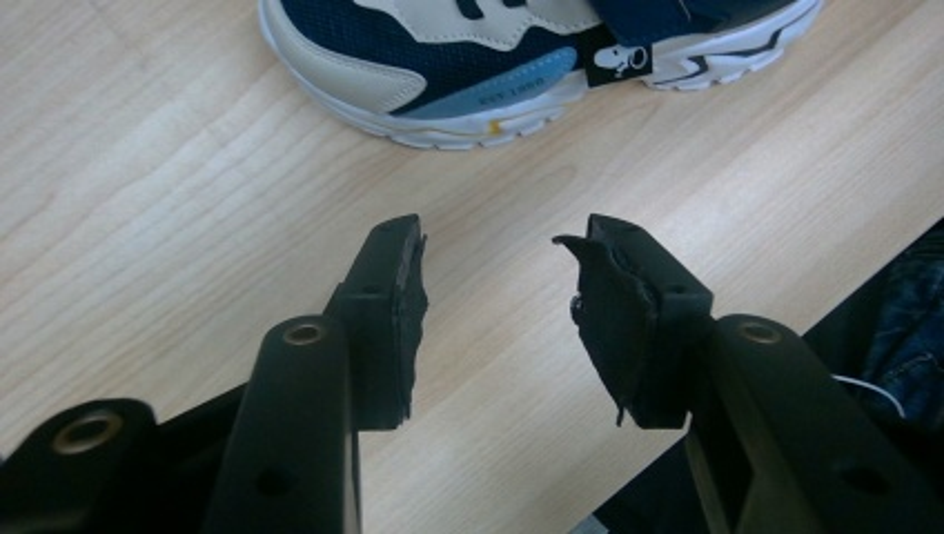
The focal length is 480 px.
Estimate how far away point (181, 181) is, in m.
0.20
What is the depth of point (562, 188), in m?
0.21
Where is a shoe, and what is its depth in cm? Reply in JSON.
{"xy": [444, 72], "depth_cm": 16.5}
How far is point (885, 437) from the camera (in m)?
0.06
